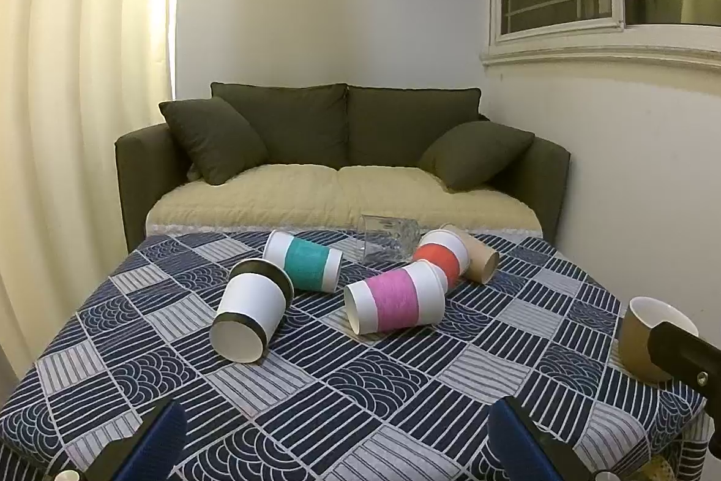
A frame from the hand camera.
Quick check: width of the black-banded paper cup seen at (257, 296)?
Around 6 cm across.
which one is more distant the teal-banded cup seen at (312, 266) or the black-banded paper cup seen at (257, 296)
The teal-banded cup is the farther one.
